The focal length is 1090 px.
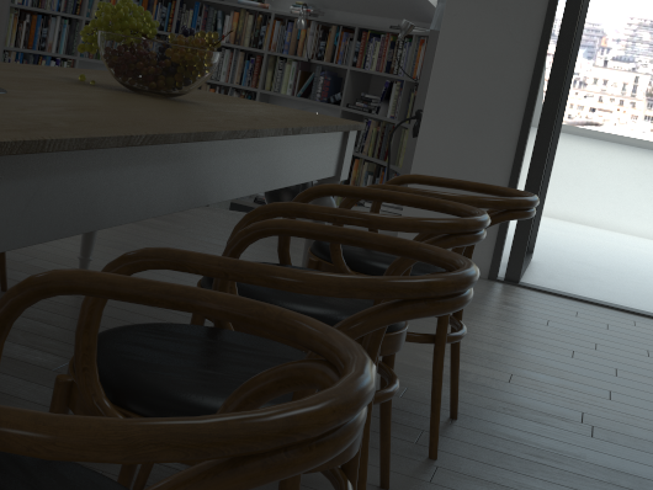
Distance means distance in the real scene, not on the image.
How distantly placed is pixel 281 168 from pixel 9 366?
94 centimetres

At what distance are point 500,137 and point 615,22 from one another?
56.6ft

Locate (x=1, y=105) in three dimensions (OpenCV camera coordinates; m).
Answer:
(-0.60, -0.26, 1.97)

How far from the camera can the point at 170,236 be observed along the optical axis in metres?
5.33

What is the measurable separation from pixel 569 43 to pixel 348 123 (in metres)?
2.55

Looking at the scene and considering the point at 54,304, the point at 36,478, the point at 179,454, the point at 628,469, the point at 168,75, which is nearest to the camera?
the point at 179,454

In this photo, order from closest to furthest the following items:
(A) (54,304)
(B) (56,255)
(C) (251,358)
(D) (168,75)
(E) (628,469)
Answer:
(C) (251,358), (D) (168,75), (E) (628,469), (A) (54,304), (B) (56,255)

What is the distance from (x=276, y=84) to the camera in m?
10.6

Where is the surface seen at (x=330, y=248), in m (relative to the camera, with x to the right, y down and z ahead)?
(0.01, 0.01, 2.92)

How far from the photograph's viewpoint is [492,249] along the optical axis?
5927 millimetres

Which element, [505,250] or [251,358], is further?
[505,250]

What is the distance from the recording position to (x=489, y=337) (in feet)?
15.0

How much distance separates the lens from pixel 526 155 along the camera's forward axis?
969cm

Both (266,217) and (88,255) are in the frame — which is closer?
(266,217)

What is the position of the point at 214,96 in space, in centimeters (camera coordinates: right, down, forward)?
(-38, -50, 367)

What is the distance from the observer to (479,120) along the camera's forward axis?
5859mm

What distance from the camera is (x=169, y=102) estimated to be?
292cm

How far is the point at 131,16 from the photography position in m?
3.03

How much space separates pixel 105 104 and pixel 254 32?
8293mm

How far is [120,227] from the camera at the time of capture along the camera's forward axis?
17.5 ft

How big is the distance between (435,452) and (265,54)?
26.1ft

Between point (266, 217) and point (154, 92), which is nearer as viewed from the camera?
point (266, 217)

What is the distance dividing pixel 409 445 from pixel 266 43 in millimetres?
7899
